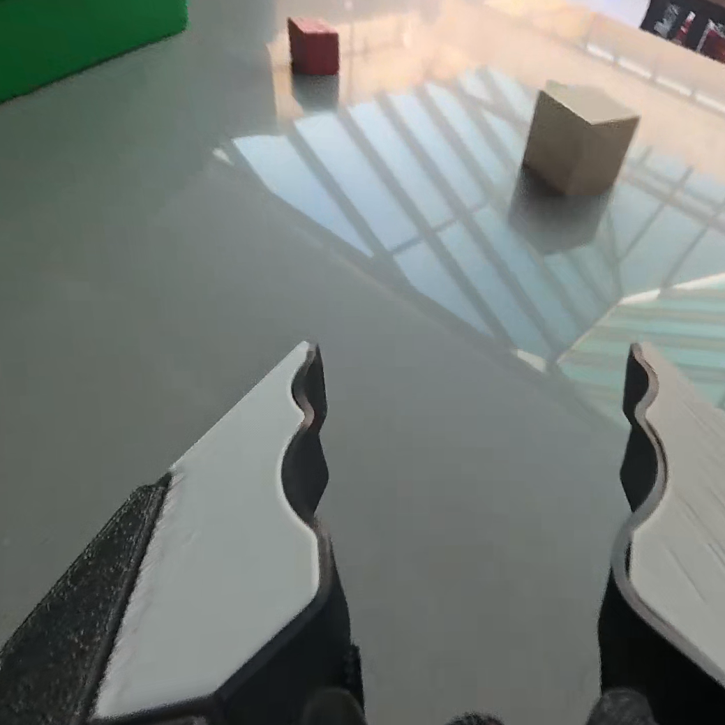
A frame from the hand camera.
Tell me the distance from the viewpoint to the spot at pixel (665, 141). It's about 0.447 m away.
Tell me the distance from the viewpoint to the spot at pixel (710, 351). It's about 0.269 m away.
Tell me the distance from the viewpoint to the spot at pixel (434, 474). It's about 0.215 m away.
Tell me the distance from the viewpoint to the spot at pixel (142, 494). It's about 0.094 m away.
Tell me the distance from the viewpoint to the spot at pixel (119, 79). It's about 0.432 m away.
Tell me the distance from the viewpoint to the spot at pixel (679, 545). It's about 0.069 m away.
